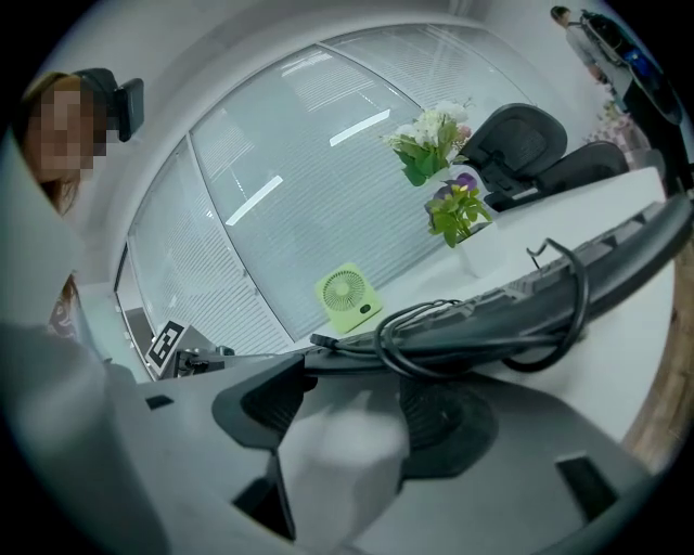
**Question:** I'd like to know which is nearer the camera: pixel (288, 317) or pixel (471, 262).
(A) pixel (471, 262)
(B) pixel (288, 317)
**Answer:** (A) pixel (471, 262)

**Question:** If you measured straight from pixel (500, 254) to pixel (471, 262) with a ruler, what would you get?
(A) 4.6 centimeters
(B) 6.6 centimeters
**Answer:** (A) 4.6 centimeters

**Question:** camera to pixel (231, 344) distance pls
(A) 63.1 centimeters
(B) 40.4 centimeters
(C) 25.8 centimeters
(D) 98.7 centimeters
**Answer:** (A) 63.1 centimeters

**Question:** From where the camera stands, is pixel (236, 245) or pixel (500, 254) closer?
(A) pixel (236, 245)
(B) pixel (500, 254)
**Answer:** (B) pixel (500, 254)

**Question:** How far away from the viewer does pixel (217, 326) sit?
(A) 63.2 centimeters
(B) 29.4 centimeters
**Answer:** (A) 63.2 centimeters

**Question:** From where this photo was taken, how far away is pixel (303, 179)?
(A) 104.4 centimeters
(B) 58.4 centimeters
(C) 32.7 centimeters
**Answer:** (B) 58.4 centimeters

